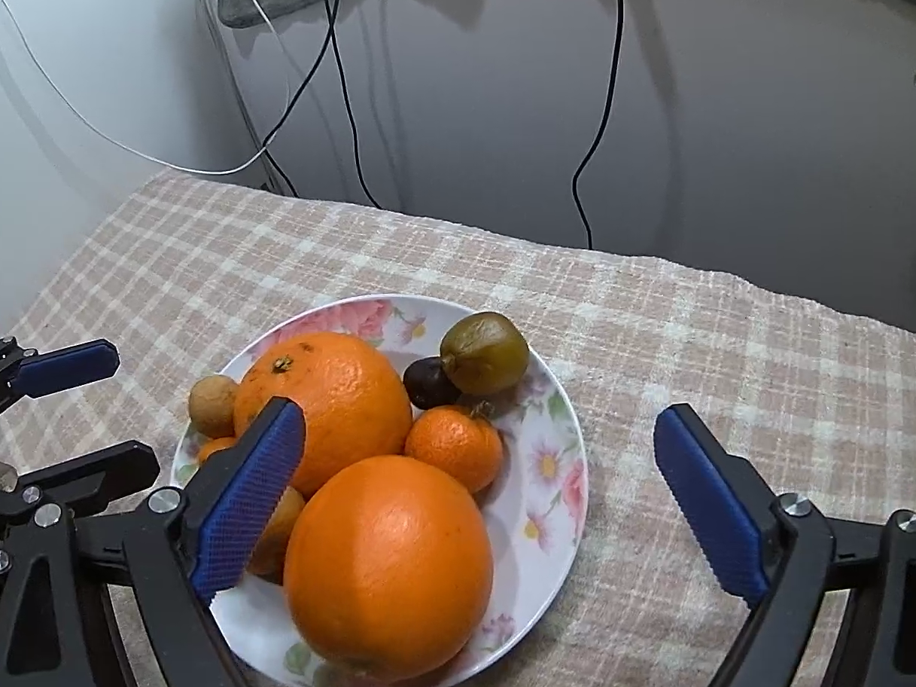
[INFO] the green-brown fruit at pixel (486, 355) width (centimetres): 3.2
